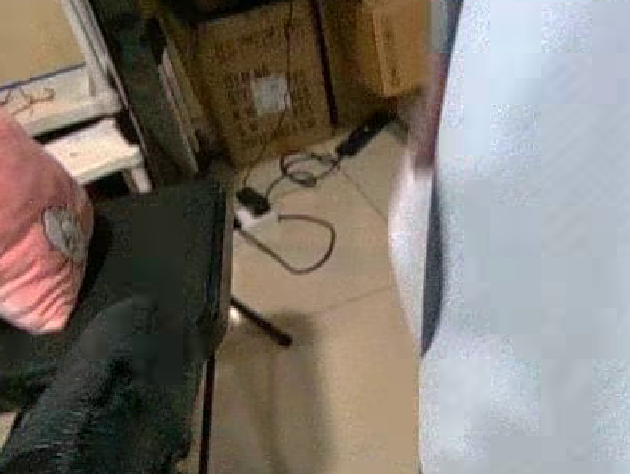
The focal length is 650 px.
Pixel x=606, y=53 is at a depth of 65 mm.
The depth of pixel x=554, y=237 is 72 mm.
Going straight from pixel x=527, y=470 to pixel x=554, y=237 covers 31 mm.
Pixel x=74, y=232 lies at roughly 820 mm from the camera.
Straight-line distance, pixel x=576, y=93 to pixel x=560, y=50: 5 mm.
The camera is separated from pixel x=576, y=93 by 67 mm.
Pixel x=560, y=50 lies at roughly 69 mm from the camera.
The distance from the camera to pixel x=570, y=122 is 69 mm.
